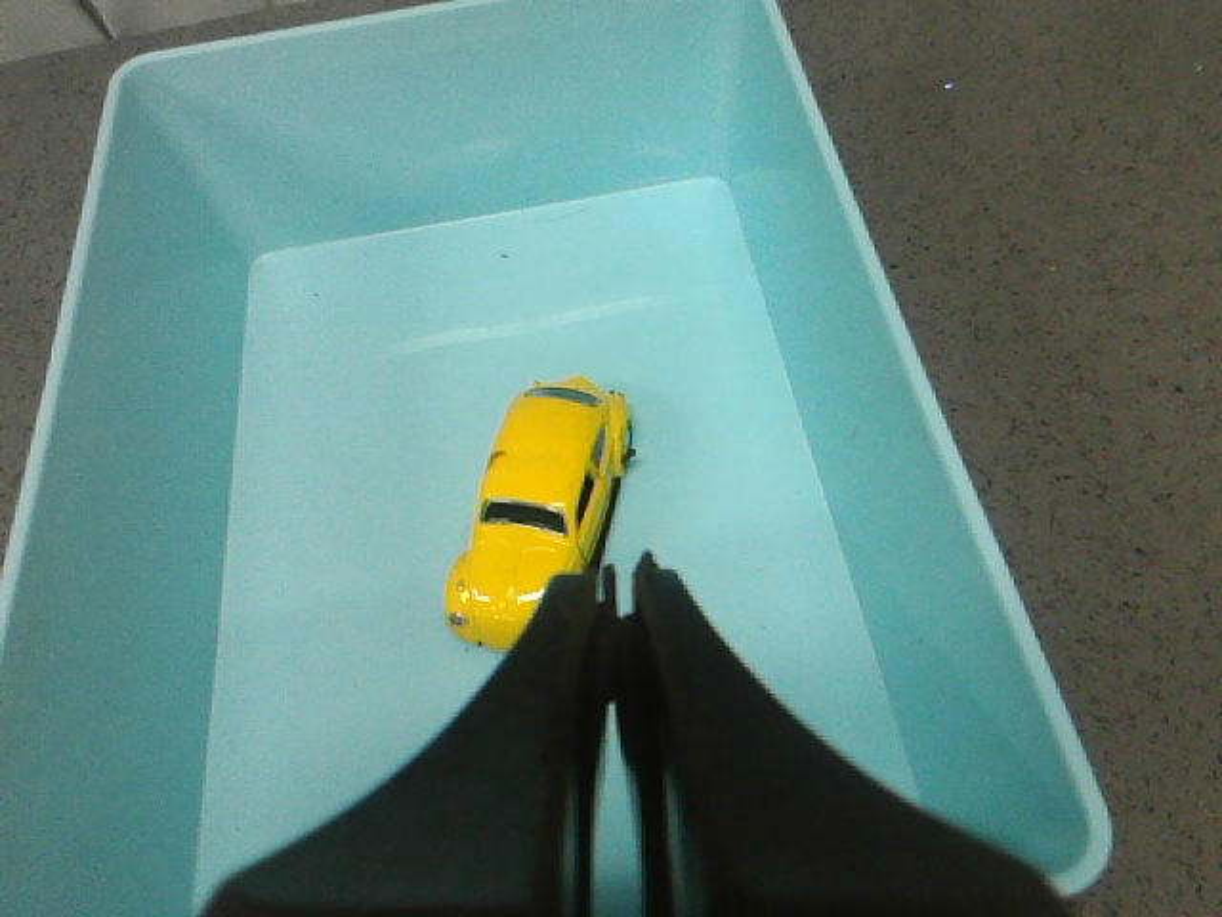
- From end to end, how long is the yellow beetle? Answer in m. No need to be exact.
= 0.10
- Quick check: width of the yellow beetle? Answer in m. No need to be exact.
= 0.04
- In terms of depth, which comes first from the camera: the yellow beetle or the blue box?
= yellow beetle
